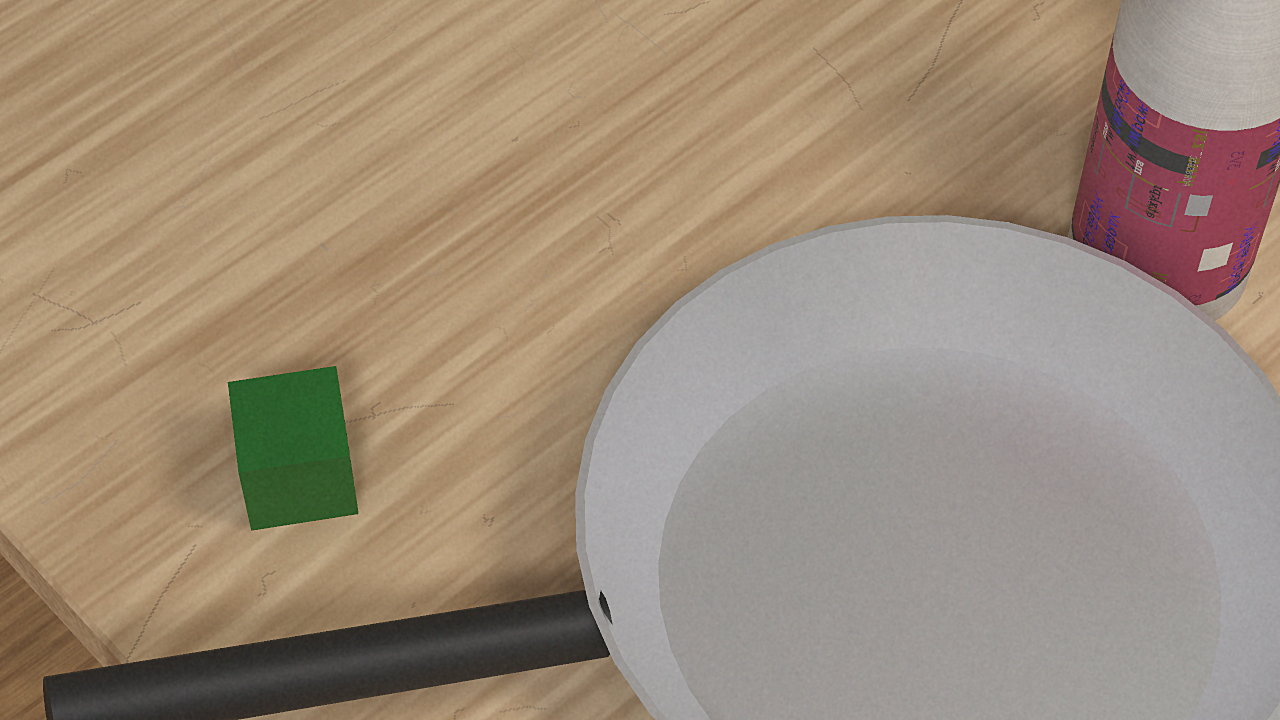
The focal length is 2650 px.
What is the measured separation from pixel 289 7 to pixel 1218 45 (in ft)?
1.231

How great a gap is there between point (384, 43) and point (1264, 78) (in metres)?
0.348

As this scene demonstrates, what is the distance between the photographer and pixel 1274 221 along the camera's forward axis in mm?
968

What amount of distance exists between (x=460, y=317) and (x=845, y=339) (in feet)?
0.448

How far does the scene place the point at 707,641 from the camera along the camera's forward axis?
0.863 m

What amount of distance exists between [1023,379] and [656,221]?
0.147 m

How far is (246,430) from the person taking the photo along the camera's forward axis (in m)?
0.870

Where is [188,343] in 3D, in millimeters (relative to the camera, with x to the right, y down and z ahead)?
(-159, -6, 934)

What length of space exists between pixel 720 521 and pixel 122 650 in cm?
20.1

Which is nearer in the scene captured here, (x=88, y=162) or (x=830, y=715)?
(x=830, y=715)

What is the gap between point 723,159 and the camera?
98.3cm

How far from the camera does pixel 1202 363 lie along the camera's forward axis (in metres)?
0.889

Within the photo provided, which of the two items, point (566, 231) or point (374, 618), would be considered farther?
point (566, 231)

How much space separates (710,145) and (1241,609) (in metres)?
0.265

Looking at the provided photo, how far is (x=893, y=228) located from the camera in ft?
2.987

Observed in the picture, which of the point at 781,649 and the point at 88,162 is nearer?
the point at 781,649

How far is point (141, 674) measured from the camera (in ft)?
2.558

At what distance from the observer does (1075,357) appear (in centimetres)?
91.7

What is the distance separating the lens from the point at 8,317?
0.940 metres

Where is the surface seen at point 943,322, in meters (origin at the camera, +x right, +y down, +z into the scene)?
(0.106, -0.013, 0.926)

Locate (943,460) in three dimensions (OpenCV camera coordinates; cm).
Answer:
(10.3, 3.4, 90.3)
